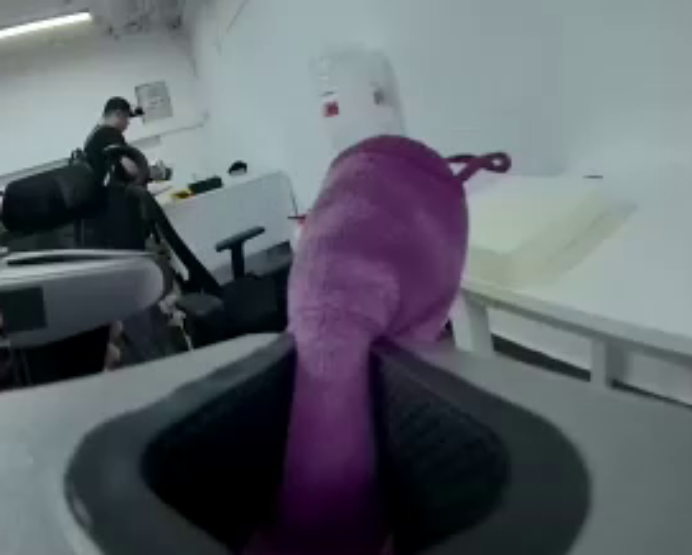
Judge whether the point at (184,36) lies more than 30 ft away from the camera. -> no
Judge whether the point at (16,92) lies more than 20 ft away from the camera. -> no
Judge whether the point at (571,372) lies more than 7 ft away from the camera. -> no
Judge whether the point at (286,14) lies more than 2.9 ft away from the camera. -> yes
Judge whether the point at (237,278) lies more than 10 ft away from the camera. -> no
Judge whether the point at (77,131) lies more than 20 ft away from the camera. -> no
